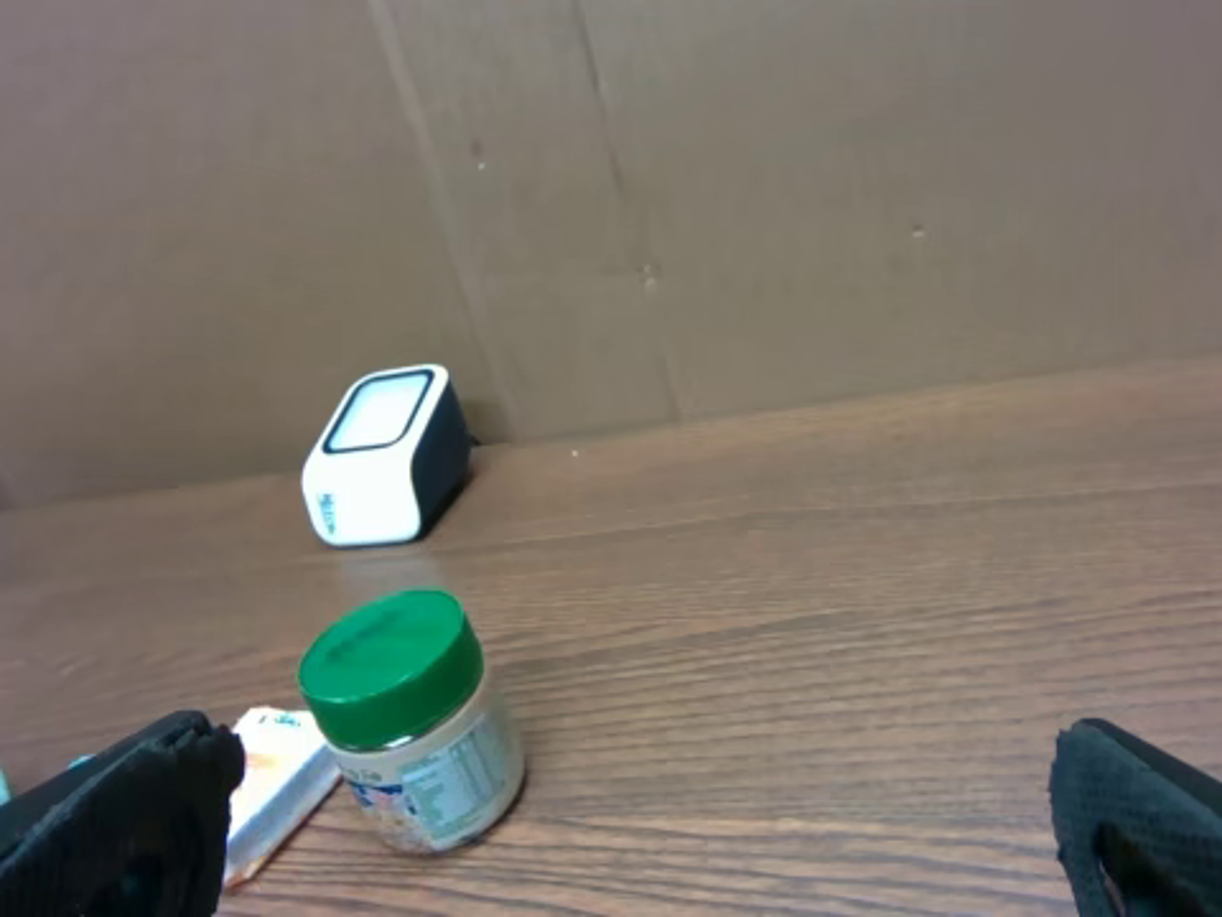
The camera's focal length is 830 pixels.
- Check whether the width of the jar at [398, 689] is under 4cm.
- No
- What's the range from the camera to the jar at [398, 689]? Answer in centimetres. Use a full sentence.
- The camera sees the jar at [398, 689] at a depth of 29.1cm.
